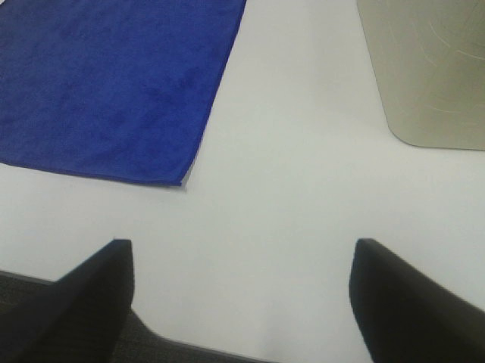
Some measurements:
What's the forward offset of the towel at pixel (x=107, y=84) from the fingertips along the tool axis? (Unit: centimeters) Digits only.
34.5
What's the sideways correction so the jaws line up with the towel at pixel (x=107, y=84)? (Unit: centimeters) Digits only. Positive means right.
-14.8
